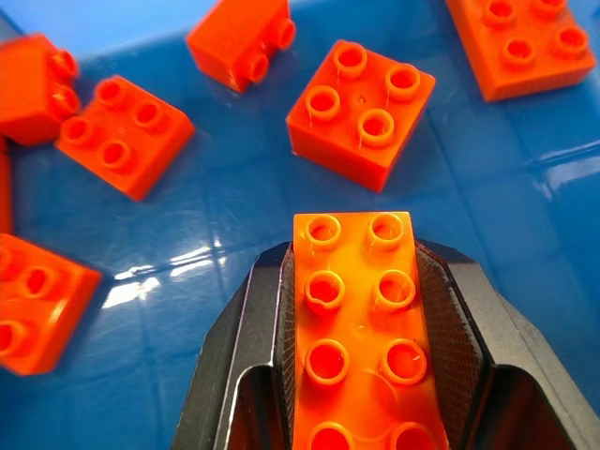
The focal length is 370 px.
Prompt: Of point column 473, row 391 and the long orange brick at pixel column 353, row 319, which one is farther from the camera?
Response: long orange brick at pixel column 353, row 319

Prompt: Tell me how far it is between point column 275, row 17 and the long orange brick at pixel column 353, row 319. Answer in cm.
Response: 10.5

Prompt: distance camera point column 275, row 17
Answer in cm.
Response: 12.8

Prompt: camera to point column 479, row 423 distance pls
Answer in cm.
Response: 6.2

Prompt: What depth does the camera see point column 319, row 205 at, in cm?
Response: 12.2

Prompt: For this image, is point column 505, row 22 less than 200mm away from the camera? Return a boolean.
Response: true

